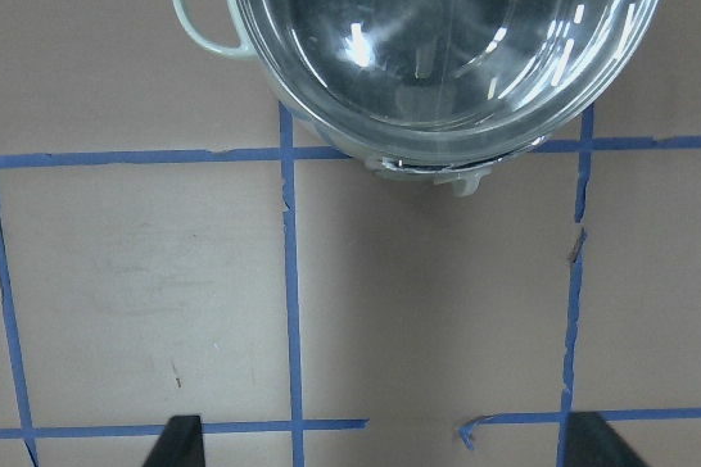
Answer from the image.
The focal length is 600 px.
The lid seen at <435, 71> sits 32.9 centimeters from the gripper's fingertips.
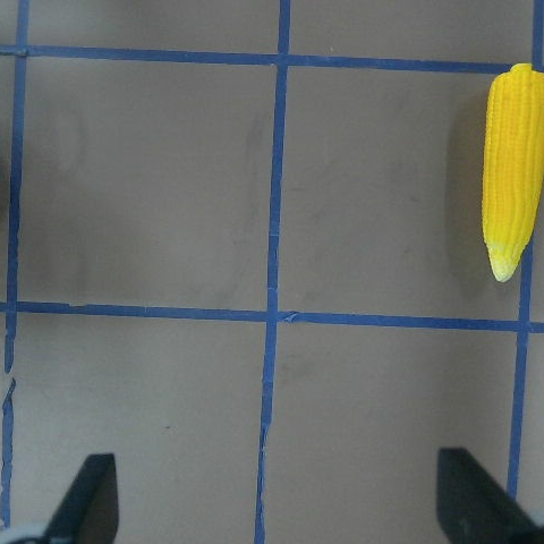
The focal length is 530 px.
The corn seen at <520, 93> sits 41.9 centimeters from the gripper's fingertips.
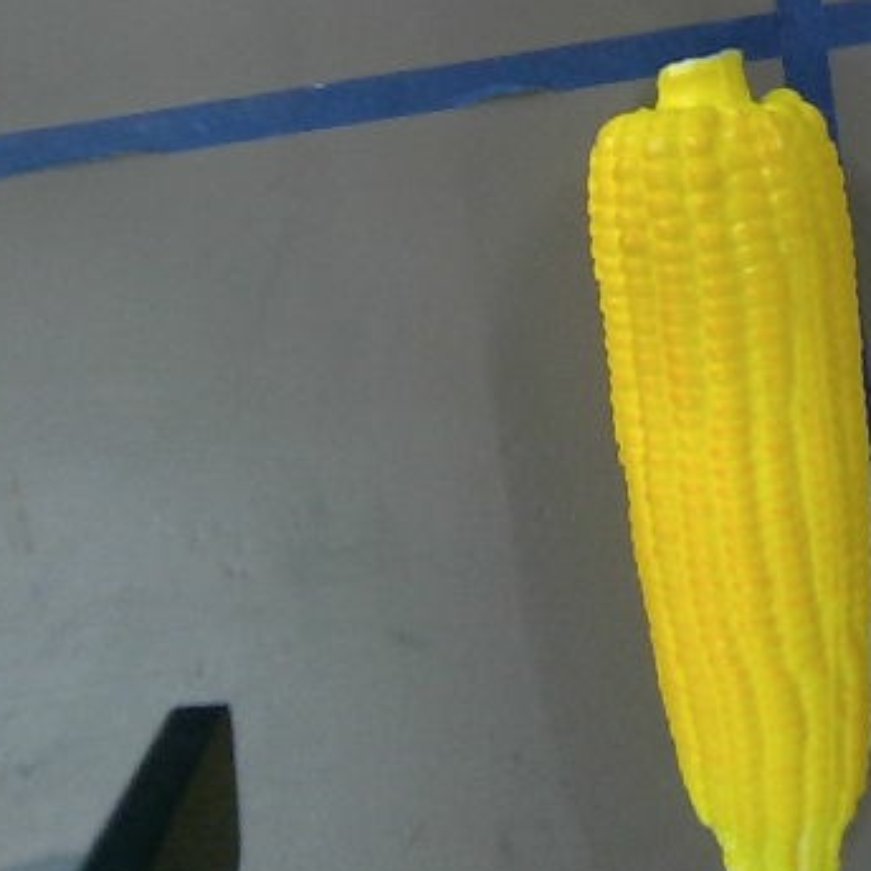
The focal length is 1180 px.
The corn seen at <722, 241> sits 9.3 centimeters from the gripper's fingertips.
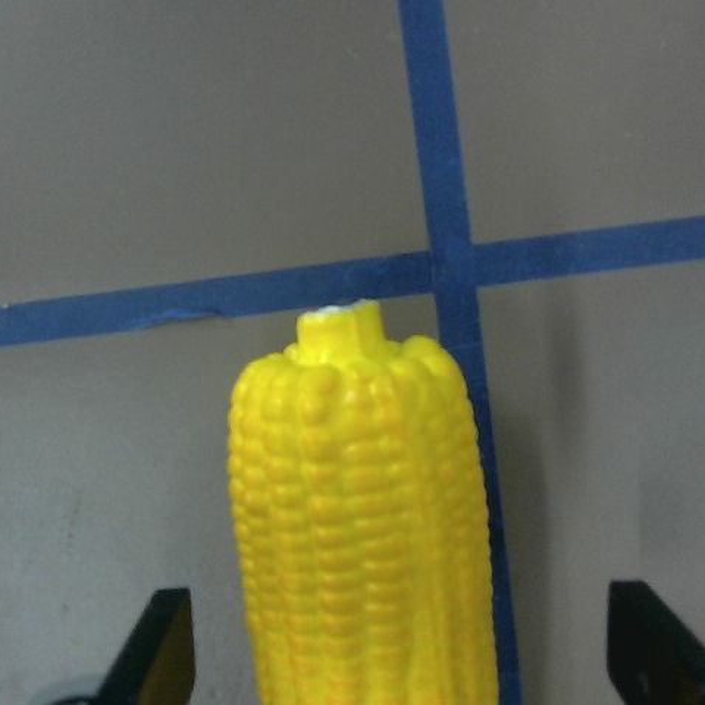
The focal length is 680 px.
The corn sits 5.2 centimeters from the gripper's fingertips.
